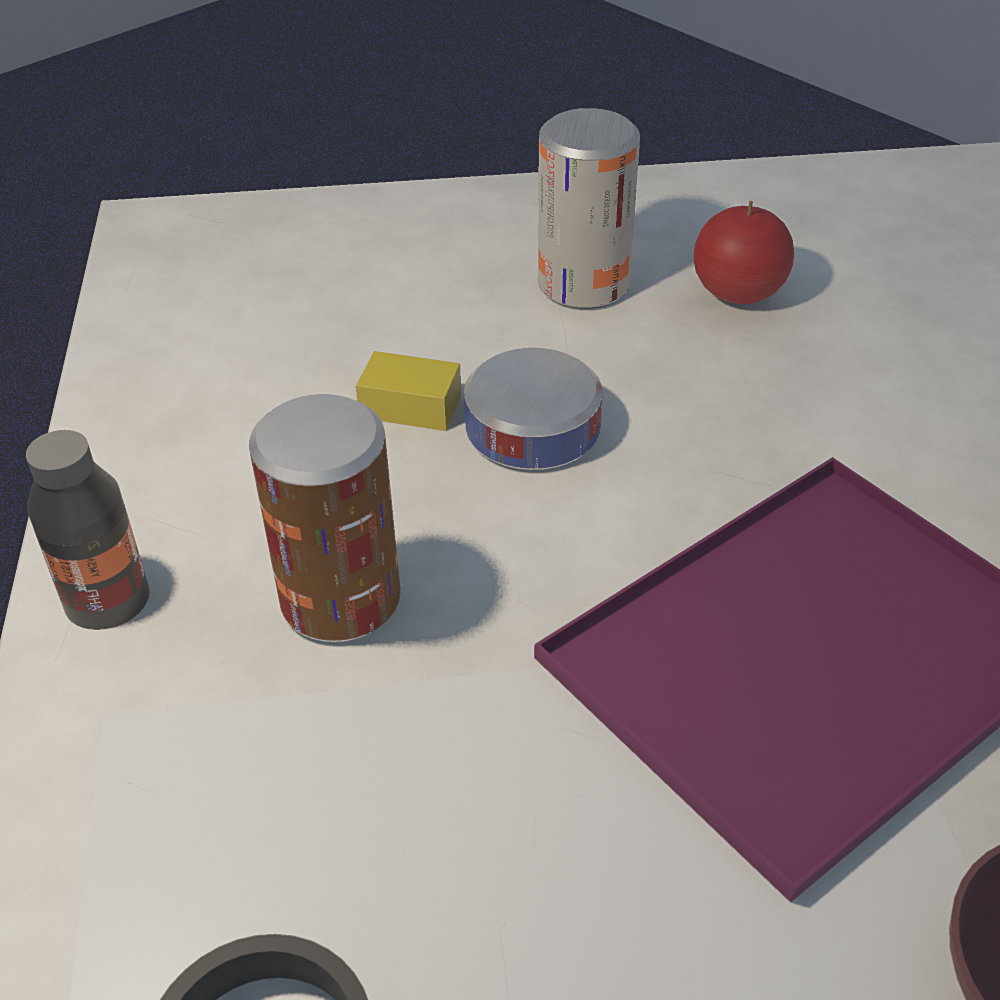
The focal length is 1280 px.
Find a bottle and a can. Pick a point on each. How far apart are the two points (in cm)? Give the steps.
Bottle: at (84, 533), depth ≈ 64.2 cm
Can: at (533, 408), depth ≈ 76.6 cm
Difference in the image plane ≈ 24.0 cm
Depth difference = 76.6 - 64.2 = 12.4 cm
Distance = √(difference in the image plane² + depth difference²) = √(24.0² + 12.4²) = 27.0 cm
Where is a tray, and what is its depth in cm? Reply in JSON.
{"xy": [797, 669], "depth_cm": 66.0}
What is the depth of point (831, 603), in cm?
69.3
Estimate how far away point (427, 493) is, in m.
0.765
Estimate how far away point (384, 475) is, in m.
0.628
